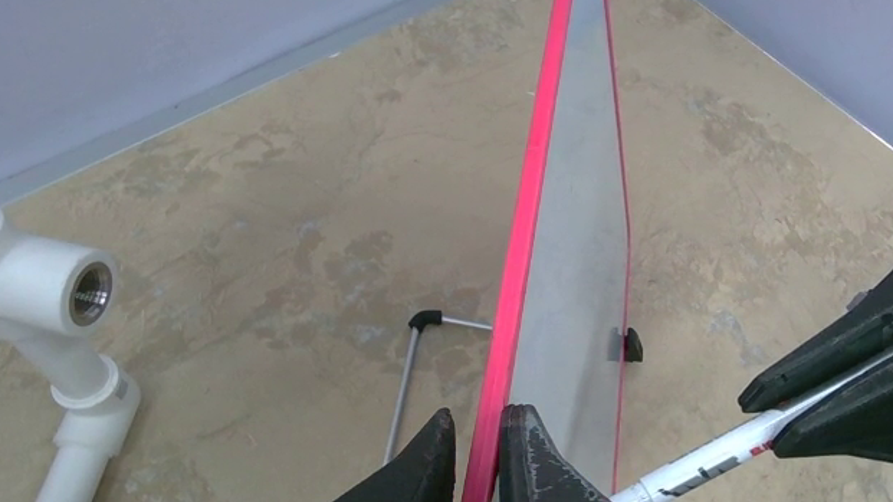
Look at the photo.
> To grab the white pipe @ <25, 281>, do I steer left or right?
Left.
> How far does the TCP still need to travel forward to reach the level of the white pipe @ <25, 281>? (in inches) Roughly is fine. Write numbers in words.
Three inches.
